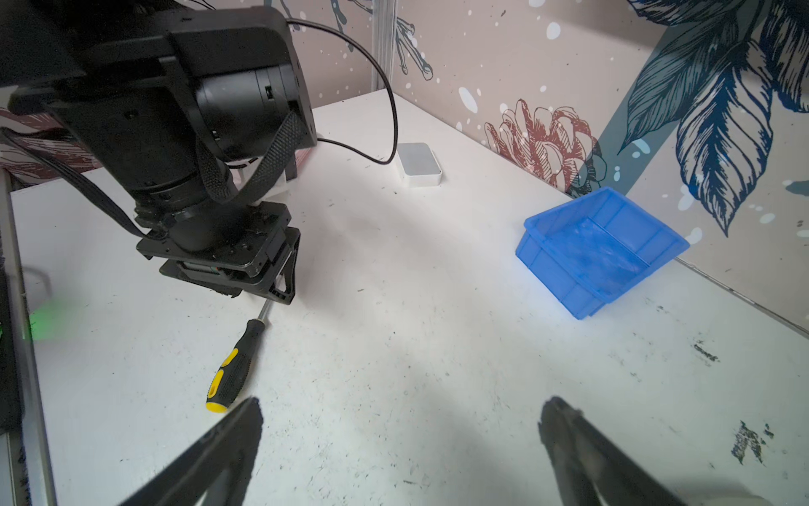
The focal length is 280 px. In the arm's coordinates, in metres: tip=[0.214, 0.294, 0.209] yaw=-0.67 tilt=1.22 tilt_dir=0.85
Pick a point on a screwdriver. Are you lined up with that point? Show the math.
Screwdriver: at (237, 364)
Spot straight below the gripper: (374, 486)
Error right in the picture ≈ -0.136 m
Error up in the picture ≈ 0.081 m
Picture right, in the arm's axes = (cos(yaw), sin(yaw)) = (cos(-0.67), sin(-0.67)) = (0.784, -0.621)
Picture up, in the arm's axes = (-sin(yaw), cos(yaw)) = (0.621, 0.784)
Move = error right × picture right + error up × picture up = -0.136 × (0.784, -0.621) + 0.081 × (0.621, 0.784) = (-0.056, 0.148) m
Goal = tip + move = (0.214, 0.294) + (-0.056, 0.148) = (0.158, 0.442) m
Length of the move = √((-0.056)² + 0.148²) = 0.158 m
Lined up (within 0.02 m)? 0.158 ≥ 0.02, so no
